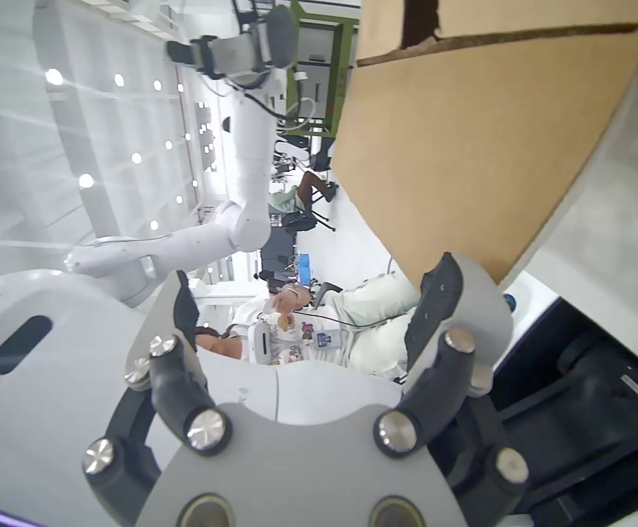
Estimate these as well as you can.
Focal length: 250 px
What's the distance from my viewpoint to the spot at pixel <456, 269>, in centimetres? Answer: 9.0 centimetres.
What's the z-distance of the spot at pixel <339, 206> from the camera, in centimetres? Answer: 338.3 centimetres.
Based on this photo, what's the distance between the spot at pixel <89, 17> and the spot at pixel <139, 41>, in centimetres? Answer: 114.6 centimetres.
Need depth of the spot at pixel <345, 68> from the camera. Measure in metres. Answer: 1.559 metres.
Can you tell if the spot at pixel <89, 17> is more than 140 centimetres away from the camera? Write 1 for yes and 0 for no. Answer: 1
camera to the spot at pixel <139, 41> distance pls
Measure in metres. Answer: 4.255 metres.
